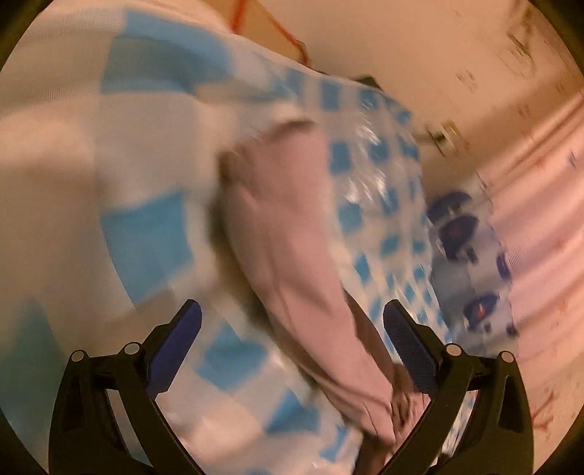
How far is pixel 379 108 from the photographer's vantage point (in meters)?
0.37

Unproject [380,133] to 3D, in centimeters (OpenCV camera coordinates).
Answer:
(17.7, -20.6, 38.4)

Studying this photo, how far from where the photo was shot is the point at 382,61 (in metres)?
0.68

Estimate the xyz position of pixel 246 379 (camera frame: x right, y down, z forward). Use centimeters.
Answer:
(-3.3, 10.3, 14.0)

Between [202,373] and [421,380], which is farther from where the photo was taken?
[202,373]

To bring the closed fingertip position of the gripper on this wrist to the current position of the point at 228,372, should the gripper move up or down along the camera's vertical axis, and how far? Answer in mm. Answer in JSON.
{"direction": "down", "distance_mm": 57}

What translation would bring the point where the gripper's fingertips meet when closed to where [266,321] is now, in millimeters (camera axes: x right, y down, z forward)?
(-20, 37, 55)

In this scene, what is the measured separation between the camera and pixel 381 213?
42.1 cm

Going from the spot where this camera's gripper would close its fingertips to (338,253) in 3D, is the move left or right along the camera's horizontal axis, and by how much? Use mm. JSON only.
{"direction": "right", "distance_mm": 79}

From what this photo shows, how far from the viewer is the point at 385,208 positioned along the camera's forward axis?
1.396 ft

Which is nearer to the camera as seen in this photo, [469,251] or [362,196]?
[362,196]

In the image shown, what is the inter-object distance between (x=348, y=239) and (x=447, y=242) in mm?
681

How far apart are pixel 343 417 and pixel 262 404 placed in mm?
152

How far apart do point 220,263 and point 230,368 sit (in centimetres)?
7.7

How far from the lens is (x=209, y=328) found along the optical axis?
13.7 centimetres

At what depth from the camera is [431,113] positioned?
74.6 centimetres

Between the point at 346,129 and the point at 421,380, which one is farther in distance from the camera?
the point at 346,129

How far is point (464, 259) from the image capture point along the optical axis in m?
0.76

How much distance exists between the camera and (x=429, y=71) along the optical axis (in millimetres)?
638

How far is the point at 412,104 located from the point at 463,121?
270 millimetres

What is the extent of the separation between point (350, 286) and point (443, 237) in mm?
669

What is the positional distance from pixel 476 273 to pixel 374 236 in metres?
0.74

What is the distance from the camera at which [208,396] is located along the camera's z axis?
0.11 metres

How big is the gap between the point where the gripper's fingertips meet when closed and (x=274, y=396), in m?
0.10

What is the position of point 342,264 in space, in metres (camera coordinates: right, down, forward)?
(0.085, 0.044, 0.364)

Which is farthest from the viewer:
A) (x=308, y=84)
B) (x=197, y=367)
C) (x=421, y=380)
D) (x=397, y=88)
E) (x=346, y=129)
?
(x=397, y=88)

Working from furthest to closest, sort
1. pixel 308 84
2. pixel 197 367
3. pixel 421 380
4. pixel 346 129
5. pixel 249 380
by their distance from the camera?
1. pixel 346 129
2. pixel 308 84
3. pixel 249 380
4. pixel 197 367
5. pixel 421 380
